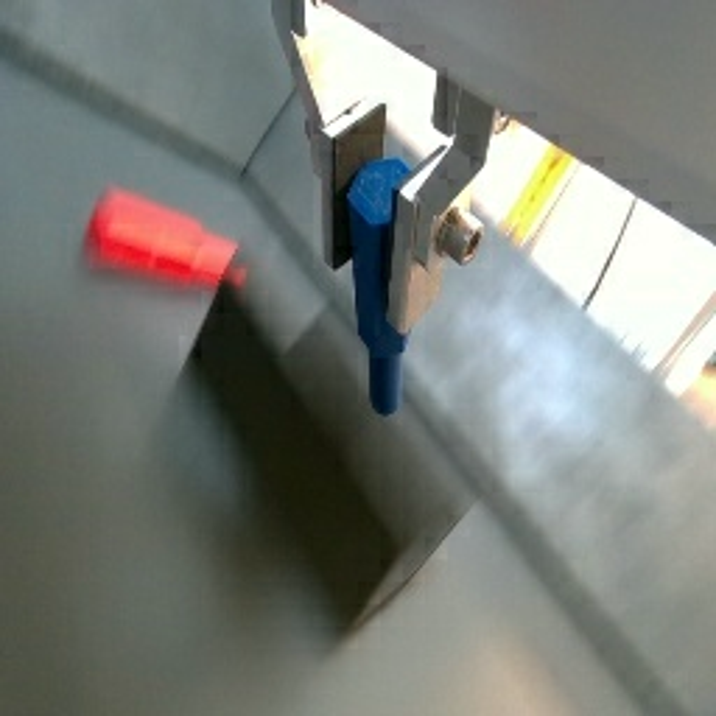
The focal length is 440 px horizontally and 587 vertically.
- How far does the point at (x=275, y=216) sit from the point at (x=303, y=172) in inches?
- About 2.5 in.
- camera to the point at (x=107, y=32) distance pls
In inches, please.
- About 15.0 in.
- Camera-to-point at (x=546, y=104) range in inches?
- About 2.6 in.
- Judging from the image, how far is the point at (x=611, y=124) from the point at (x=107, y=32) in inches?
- About 17.6 in.
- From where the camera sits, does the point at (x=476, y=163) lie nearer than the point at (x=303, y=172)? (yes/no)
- Yes.
